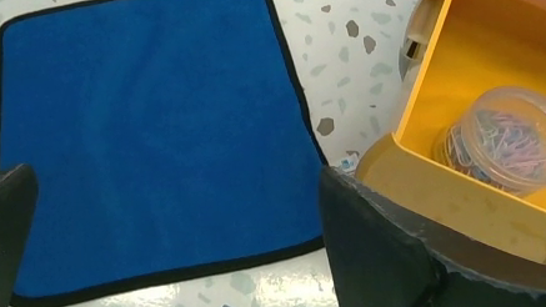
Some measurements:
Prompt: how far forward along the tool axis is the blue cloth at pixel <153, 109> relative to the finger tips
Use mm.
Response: ~205 millimeters

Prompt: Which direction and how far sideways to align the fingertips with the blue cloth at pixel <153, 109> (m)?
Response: 0.034 meters to the left

